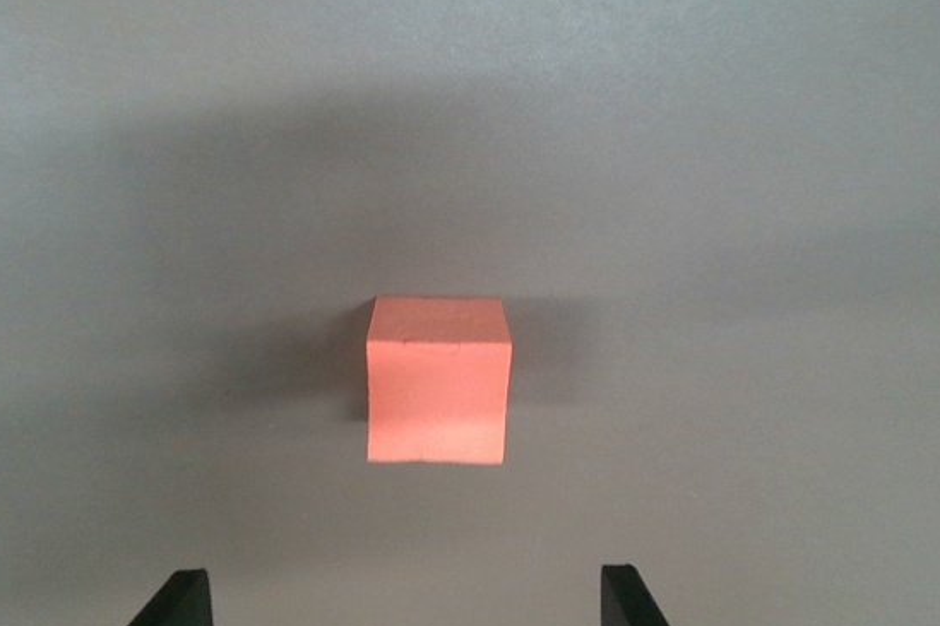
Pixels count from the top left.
A gripper closing on the orange block needs an opening of about 0.061 meters.
